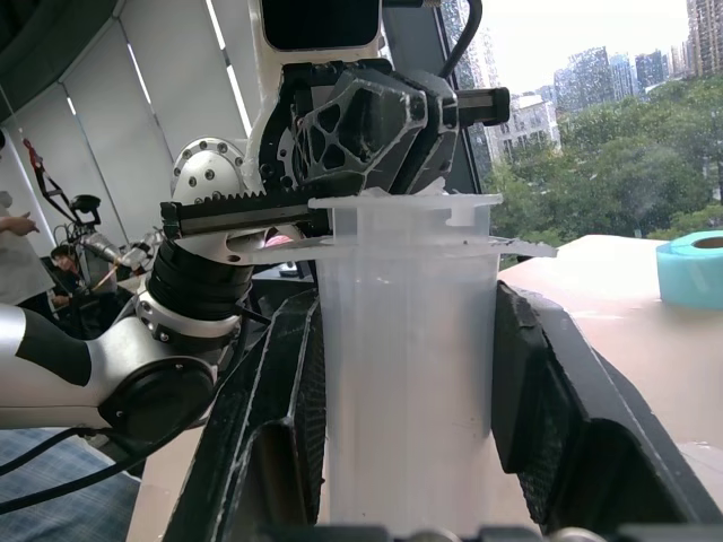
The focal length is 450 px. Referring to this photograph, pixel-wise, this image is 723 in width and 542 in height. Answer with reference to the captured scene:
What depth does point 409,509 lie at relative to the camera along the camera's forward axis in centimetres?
8.6

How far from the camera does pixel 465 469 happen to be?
0.09 meters

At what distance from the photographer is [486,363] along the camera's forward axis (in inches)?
3.33

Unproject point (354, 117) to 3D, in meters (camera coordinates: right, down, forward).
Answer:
(0.000, -0.033, 0.097)

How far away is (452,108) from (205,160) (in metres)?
0.17

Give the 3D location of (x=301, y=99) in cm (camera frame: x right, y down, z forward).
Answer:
(-1.6, -5.3, 13.7)

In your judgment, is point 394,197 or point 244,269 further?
point 244,269

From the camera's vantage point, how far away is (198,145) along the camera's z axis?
24.0cm

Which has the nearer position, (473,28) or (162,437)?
(473,28)

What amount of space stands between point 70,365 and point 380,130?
0.26 m

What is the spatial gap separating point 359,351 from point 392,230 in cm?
2.4

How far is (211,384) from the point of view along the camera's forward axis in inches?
11.43

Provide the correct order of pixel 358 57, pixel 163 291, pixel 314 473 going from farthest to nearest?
pixel 163 291 → pixel 358 57 → pixel 314 473

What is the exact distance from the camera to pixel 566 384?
61 millimetres

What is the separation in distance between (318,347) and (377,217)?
0.03 m

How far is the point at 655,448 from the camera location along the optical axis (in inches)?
2.24

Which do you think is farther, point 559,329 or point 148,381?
point 148,381

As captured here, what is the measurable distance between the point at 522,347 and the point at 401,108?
0.162 feet

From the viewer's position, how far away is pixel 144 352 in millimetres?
263

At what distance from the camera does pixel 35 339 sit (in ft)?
0.84

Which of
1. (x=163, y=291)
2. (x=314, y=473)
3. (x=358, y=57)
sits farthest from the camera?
(x=163, y=291)

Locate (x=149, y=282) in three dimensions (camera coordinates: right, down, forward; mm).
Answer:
(-120, 7, 261)
